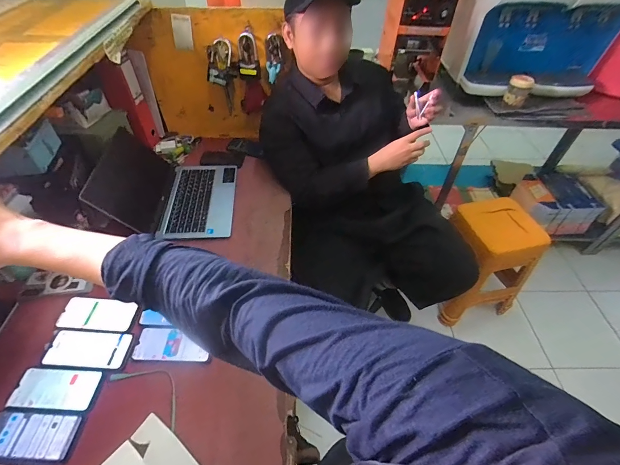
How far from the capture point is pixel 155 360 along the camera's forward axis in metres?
0.65

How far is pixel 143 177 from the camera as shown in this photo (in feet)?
3.01

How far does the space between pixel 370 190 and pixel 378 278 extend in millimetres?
435

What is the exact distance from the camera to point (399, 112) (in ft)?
3.56

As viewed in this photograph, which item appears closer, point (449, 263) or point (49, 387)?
point (49, 387)

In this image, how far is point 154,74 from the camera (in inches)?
41.48

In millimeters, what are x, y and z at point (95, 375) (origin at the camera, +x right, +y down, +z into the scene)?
(-433, 289, 636)

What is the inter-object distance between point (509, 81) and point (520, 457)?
4.853 feet

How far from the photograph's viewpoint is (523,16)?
1246mm

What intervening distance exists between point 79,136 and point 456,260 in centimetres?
129.3

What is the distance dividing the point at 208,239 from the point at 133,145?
358 millimetres

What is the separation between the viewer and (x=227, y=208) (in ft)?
3.15

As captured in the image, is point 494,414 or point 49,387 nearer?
point 494,414

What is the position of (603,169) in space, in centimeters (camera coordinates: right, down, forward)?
(172.6, -36.9, 189.7)

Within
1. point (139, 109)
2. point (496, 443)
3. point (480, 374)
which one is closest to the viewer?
point (496, 443)

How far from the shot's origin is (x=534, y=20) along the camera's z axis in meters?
1.27

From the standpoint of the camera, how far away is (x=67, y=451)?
1.808 ft

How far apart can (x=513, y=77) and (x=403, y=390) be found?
1.44 meters

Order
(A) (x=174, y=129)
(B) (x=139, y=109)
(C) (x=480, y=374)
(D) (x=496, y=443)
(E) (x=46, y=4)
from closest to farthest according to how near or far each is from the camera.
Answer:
(D) (x=496, y=443) → (C) (x=480, y=374) → (E) (x=46, y=4) → (B) (x=139, y=109) → (A) (x=174, y=129)

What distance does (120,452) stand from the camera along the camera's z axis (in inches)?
21.56

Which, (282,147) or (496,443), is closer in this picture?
(496,443)

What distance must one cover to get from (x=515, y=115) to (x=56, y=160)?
1.63 m

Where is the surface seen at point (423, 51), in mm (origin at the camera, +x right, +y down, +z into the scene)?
(490, -783, 1378)
